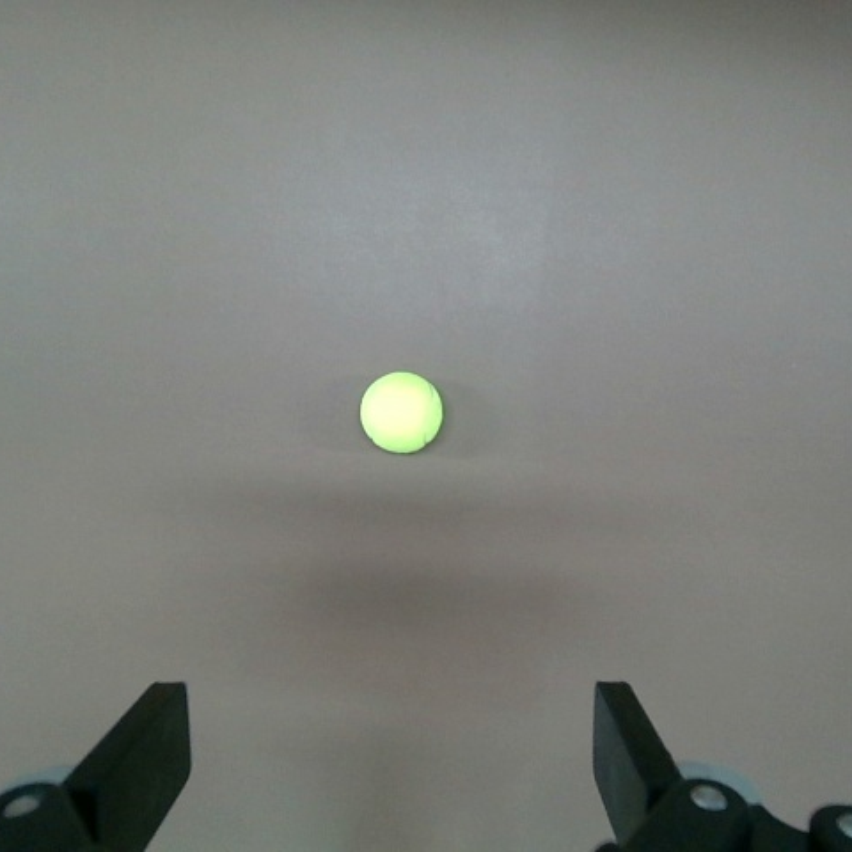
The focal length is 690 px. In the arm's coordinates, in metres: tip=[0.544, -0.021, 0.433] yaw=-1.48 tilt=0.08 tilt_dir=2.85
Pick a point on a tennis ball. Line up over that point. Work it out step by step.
Tennis ball: pixel (400, 414)
Spot straight below the gripper: (438, 431)
Error right in the image ~ -0.030 m
Error up in the image ~ 0.017 m
Image right, in the arm's axes = (cos(yaw), sin(yaw)) = (cos(-1.48), sin(-1.48)) = (0.091, -0.996)
Image up, in the arm's axes = (-sin(yaw), cos(yaw)) = (0.996, 0.091)
Move = error right * image right + error up * image up = -0.030 * (0.091, -0.996) + 0.017 * (0.996, 0.091) = (0.014, 0.031) m
New position = tip + move = (0.544, -0.021) + (0.014, 0.031) = (0.558, 0.010) m
Length of the move = sqrt(0.014**2 + 0.031**2) = 0.034 m
Already lined up (within 0.02 m)? 0.034 >= 0.02, so no
